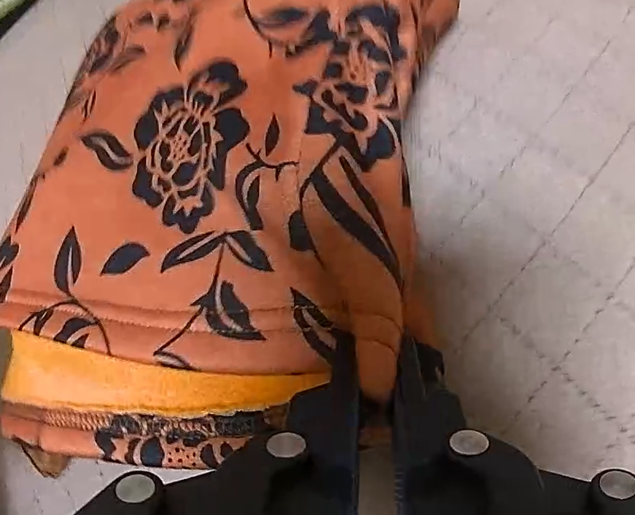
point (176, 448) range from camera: 18 cm.
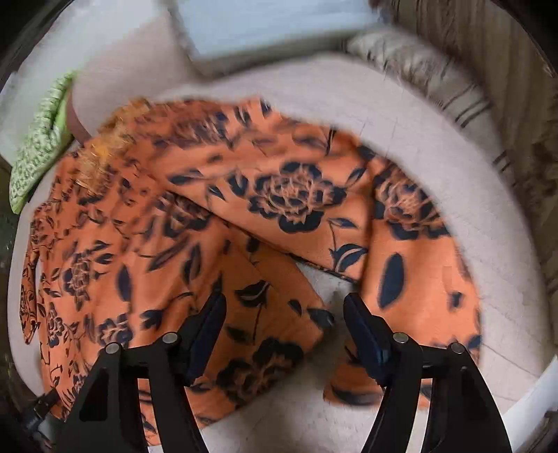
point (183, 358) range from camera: 6 cm.
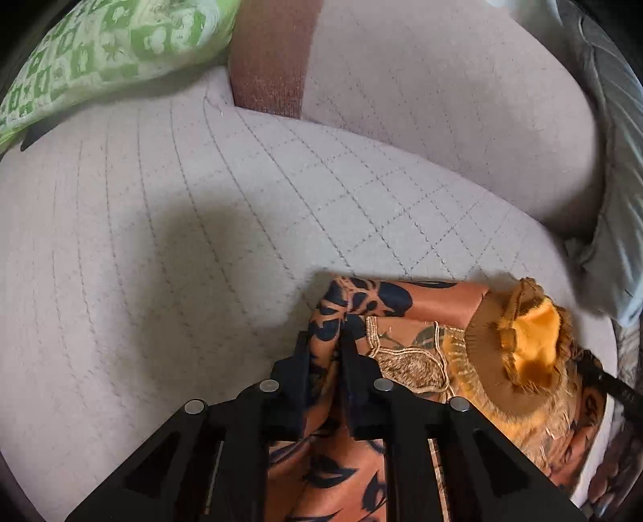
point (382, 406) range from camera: 7 cm.
